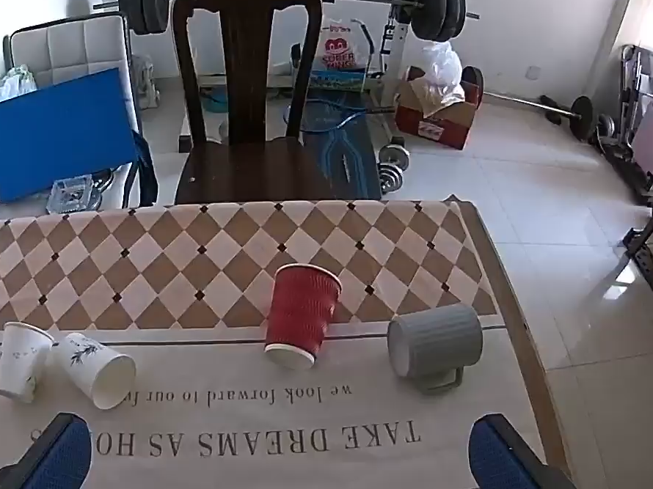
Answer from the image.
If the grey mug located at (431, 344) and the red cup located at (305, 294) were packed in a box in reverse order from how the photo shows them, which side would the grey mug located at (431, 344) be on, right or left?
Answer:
left
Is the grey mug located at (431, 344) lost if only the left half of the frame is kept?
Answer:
yes
